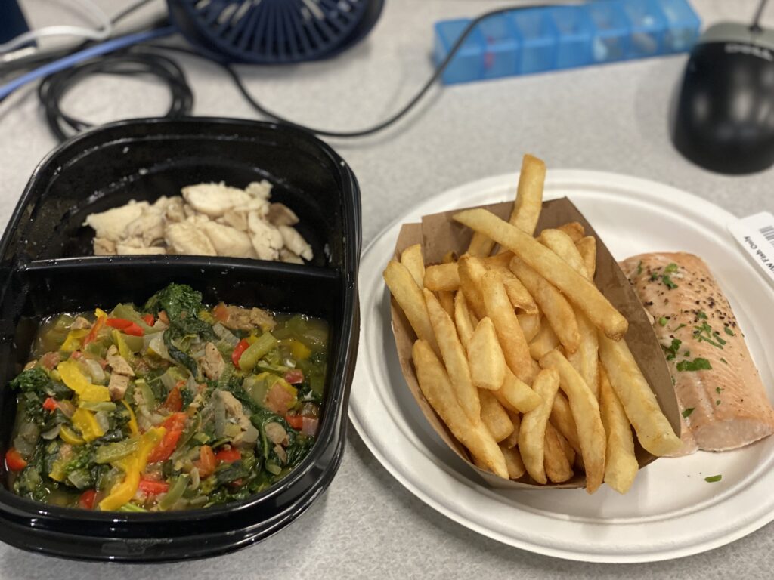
For this image, determine the depth of the french fry near (549,269). Measure in centimeters. Number only.
46.9

What's the 3D distance the cooked chicken piece near (215,198) to the french fry near (549,269)? Measure in centimeters. Number only.
18.0

Identify whichever of the cooked chicken piece near (215,198) and the pile of french fries near (527,350) lies farther from the camera.
cooked chicken piece

From this vantage point, how far off is the shredded white chicken near (204,225)? Measure in centimeters. Number only.
52.9

How far is the pile of french fries near (527,350) away from the shredded white chicken near (204,225)? Measure in centimeters. Number only.
17.7

